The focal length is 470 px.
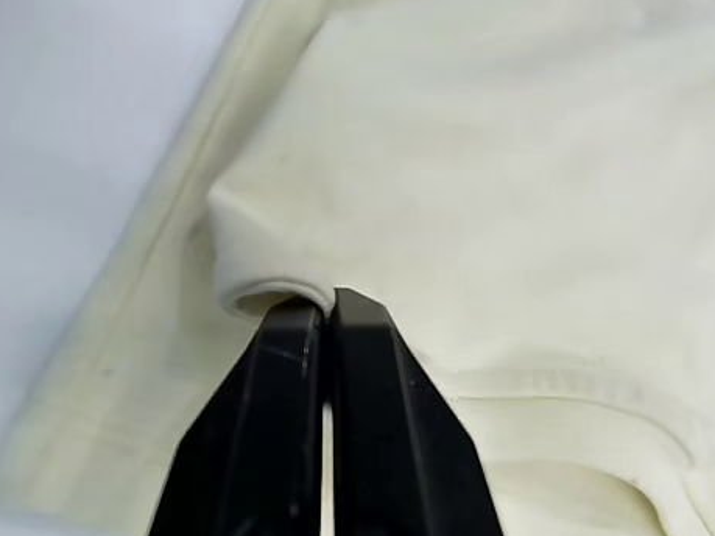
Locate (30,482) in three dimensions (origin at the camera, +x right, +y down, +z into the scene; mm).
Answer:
(-68, 45, 95)

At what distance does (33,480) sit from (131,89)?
0.301ft

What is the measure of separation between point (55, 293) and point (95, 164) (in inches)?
1.24

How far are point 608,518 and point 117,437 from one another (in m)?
0.132

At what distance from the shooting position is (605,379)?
0.146 metres

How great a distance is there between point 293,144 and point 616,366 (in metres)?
0.116

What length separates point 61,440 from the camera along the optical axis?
98 millimetres

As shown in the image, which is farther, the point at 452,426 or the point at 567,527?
the point at 567,527

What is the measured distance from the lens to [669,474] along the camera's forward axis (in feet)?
0.471

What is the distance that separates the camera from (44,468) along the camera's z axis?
0.096 meters

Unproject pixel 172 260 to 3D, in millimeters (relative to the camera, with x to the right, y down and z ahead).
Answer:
(-44, -2, 111)

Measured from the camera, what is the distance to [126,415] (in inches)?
4.02

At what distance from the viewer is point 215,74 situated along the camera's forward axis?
0.122 metres

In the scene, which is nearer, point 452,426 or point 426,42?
point 452,426

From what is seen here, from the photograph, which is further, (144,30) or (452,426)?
(144,30)

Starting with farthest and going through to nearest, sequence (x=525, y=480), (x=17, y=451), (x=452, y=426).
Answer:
(x=525, y=480) > (x=17, y=451) > (x=452, y=426)

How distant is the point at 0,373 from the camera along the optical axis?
3.78 inches

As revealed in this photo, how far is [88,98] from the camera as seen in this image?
0.365 ft

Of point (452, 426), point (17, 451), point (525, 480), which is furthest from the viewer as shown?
point (525, 480)

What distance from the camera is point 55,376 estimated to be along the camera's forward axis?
0.100 m

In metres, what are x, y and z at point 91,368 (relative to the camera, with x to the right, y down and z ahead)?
(-0.059, 0.022, 0.102)

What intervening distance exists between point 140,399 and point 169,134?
6.4 centimetres
